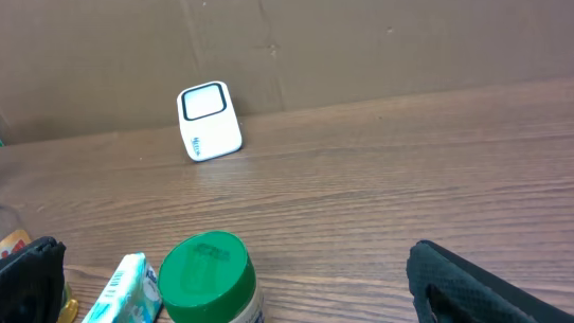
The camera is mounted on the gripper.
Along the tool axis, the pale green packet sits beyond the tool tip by 12.1 centimetres.
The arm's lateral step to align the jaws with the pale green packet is 9.4 centimetres left.
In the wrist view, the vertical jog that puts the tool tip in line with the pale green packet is 16.8 centimetres down.
